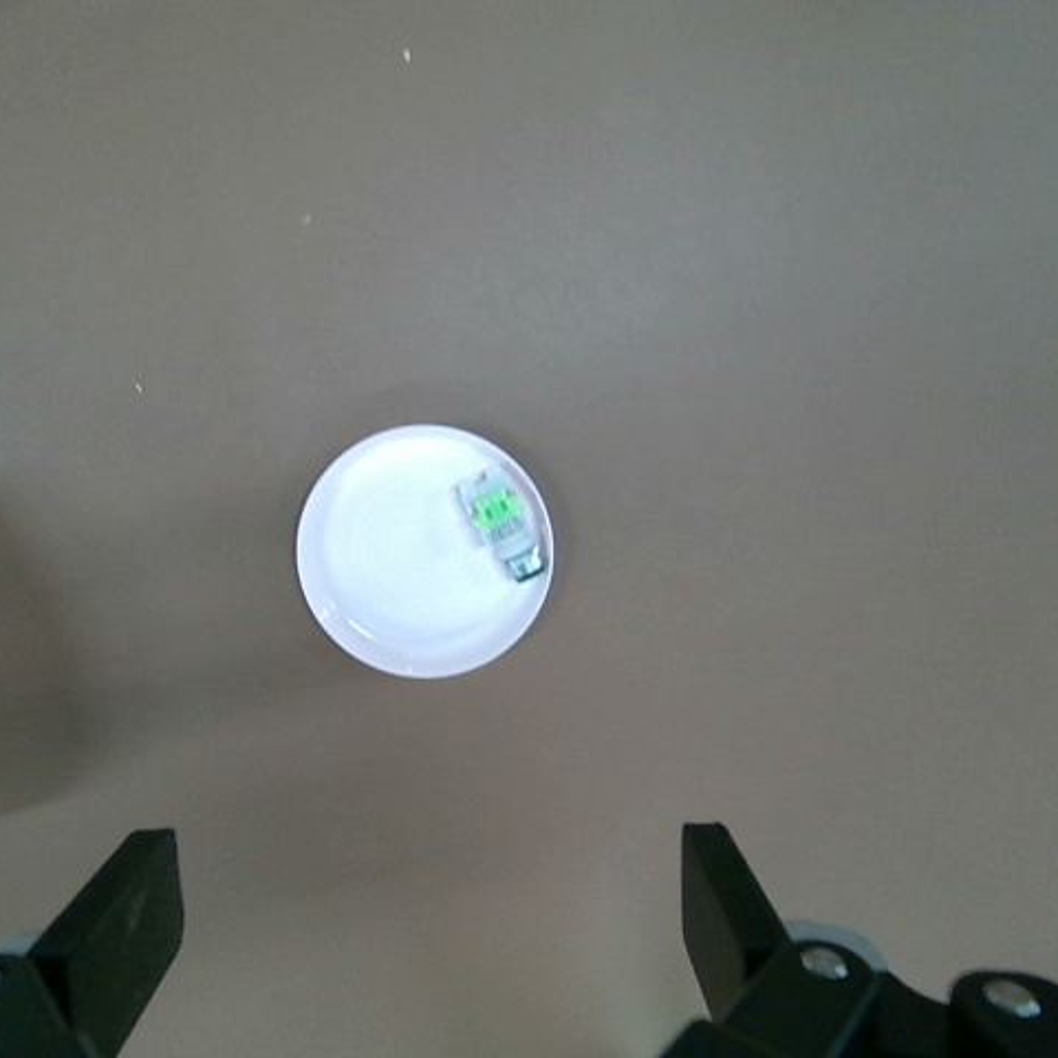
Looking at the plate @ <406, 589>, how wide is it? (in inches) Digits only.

7.2

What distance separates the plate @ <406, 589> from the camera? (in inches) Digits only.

24.9

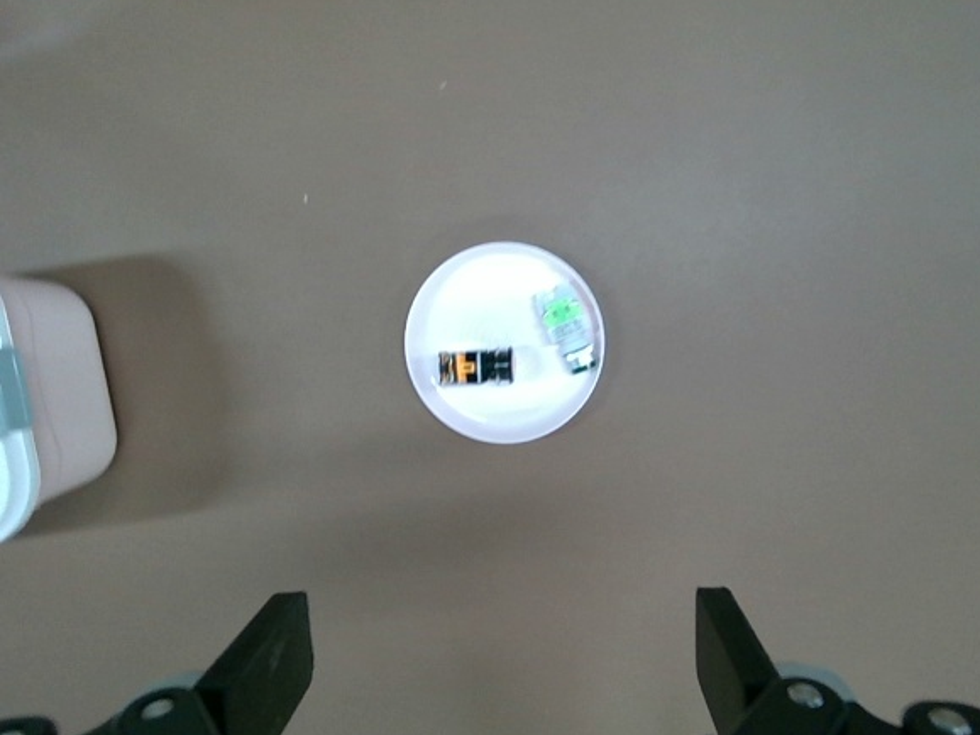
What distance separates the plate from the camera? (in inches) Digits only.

24.3

